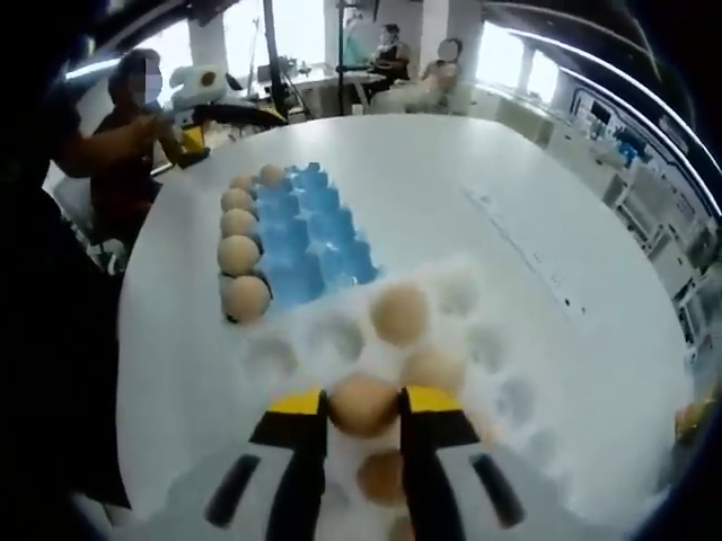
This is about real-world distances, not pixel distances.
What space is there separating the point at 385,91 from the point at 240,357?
233.7cm

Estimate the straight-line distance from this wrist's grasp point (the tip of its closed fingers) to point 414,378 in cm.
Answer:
2.7

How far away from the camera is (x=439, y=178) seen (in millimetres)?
359

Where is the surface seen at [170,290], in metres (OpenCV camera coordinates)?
(-0.235, 0.016, 0.216)

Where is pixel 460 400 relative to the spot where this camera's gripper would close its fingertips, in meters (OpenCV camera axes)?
(0.054, 0.028, 0.007)

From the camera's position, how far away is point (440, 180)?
35.4 cm

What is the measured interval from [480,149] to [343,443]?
61.8cm

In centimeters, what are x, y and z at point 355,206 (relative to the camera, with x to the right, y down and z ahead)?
(-1.1, -9.2, 30.0)

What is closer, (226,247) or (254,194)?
(226,247)

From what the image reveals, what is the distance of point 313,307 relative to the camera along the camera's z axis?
17.8 cm

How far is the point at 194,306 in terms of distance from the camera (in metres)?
0.205

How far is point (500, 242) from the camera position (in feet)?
0.893

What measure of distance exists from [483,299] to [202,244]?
1.094ft

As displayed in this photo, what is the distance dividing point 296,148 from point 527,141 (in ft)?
2.576

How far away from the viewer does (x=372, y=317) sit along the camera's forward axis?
0.565 ft

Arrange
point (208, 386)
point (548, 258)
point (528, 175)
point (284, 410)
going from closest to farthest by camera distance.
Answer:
point (284, 410), point (208, 386), point (548, 258), point (528, 175)

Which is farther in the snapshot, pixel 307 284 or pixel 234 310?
pixel 307 284

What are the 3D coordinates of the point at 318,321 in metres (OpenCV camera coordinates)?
(-0.034, 0.033, 0.170)

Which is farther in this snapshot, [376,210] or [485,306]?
[376,210]

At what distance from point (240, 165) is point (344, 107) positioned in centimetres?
169.2

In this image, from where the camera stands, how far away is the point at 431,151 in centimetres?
42.7

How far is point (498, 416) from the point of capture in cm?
12.9

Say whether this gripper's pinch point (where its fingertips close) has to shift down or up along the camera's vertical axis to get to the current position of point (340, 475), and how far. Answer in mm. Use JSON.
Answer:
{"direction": "down", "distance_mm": 69}

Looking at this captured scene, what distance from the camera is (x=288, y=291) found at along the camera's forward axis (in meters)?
0.195

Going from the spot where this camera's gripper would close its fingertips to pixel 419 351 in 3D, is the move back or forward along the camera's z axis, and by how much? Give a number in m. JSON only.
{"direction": "forward", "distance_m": 0.027}

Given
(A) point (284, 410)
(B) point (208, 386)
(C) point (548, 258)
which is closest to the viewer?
(A) point (284, 410)

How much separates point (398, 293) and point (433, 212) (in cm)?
18.1
